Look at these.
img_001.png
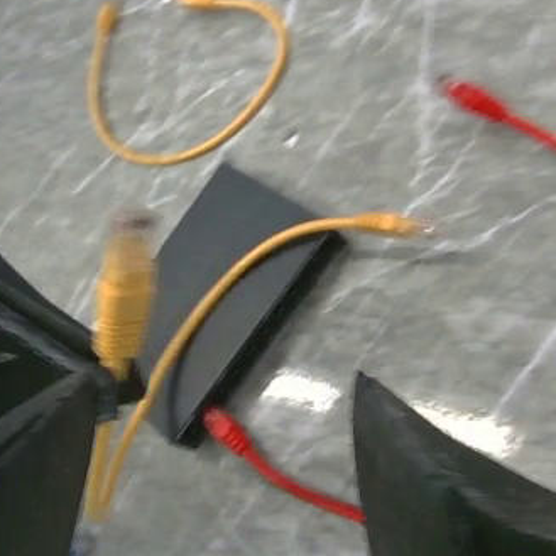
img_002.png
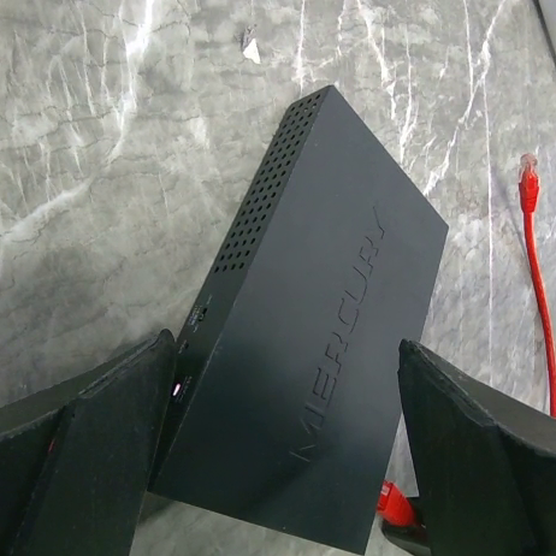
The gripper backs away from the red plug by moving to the left.
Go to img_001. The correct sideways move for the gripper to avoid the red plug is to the left.
